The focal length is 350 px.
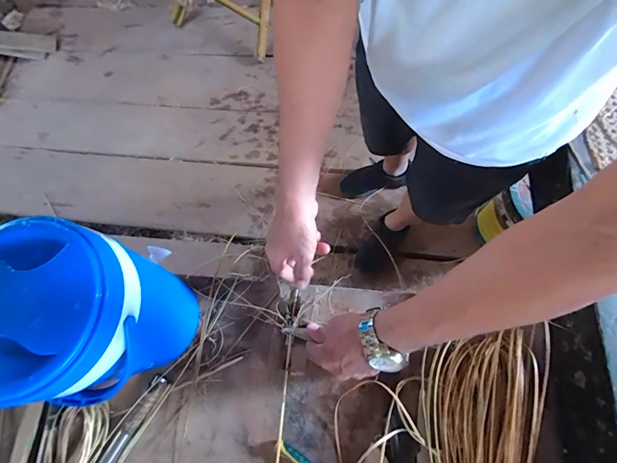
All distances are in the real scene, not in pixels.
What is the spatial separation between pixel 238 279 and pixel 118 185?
43.66 inches

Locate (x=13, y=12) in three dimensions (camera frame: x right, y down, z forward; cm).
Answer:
(-156.4, -116.0, 180.7)

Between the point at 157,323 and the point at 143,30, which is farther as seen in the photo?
the point at 143,30

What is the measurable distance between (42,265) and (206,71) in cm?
142.4

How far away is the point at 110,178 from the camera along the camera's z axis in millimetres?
1418

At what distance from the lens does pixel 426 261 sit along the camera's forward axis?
1.214 metres

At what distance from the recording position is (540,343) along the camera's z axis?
0.424 metres

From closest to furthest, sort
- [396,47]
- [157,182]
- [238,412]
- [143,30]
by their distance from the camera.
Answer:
1. [396,47]
2. [238,412]
3. [157,182]
4. [143,30]

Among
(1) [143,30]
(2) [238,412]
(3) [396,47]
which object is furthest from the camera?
(1) [143,30]

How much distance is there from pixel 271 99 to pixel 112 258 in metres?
1.263

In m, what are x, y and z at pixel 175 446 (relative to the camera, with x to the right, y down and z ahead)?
(-0.194, 0.312, 0.500)

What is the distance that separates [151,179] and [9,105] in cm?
79.6

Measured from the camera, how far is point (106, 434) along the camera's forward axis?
0.500 meters

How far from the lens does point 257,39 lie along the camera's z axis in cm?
147.5

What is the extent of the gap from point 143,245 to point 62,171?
1.692 feet

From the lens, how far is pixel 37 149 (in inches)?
58.79

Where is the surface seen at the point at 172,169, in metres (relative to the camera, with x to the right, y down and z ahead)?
(-0.555, -0.252, 1.394)

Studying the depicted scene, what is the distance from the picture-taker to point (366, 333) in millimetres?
396

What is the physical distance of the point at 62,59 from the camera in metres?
1.568

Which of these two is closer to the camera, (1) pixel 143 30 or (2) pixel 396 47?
(2) pixel 396 47

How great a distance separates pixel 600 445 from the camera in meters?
0.393

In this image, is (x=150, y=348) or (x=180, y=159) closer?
(x=150, y=348)

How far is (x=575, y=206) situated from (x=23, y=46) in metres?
2.190
